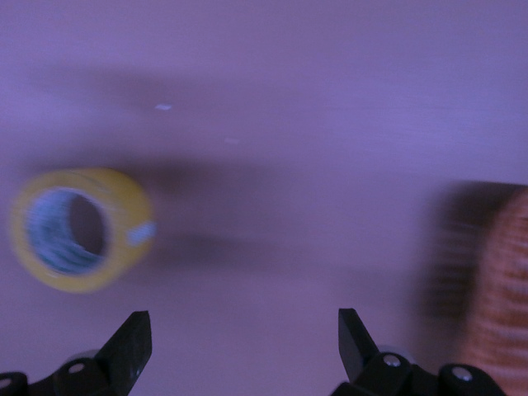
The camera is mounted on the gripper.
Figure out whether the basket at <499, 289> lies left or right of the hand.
The answer is right.
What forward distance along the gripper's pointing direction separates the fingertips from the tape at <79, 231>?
141 millimetres in the pointing direction.
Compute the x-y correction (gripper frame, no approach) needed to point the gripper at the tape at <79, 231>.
165 millimetres left and 13 millimetres up, then it's aligned.
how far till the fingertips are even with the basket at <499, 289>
Around 54 millimetres to go.
